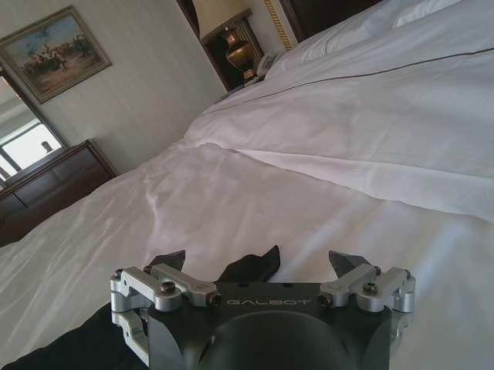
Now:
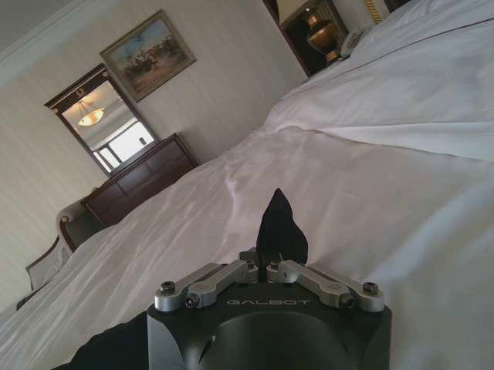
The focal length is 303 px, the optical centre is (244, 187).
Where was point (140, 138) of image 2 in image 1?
[44, 142]
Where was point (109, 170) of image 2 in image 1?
[4, 179]
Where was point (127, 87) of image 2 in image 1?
[29, 86]
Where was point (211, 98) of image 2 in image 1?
[129, 104]
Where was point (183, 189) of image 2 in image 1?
[99, 202]
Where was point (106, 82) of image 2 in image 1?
[1, 77]
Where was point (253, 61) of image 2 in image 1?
[173, 70]
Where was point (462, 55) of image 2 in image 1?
[342, 101]
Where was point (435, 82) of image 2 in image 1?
[324, 121]
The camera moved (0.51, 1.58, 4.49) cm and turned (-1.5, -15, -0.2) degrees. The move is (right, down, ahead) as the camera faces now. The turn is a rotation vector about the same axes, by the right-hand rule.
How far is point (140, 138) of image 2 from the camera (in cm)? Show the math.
Same point in image 1: (44, 142)
Lens distortion: small
Corrected for the turn = (44, 142) rotated by (1.5, 15, 0.2) degrees = (143, 139)
Shift in x = 143 - 140 = 3 px, too small to triangulate
Estimated depth ≈ 322.9 cm
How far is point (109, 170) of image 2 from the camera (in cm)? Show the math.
Same point in image 1: (4, 179)
Lens distortion: small
Corrected for the turn = (4, 179) rotated by (1.5, 15, 0.2) degrees = (113, 172)
Shift in x = 113 - 109 = 4 px, too small to triangulate
Estimated depth ≈ 321.9 cm
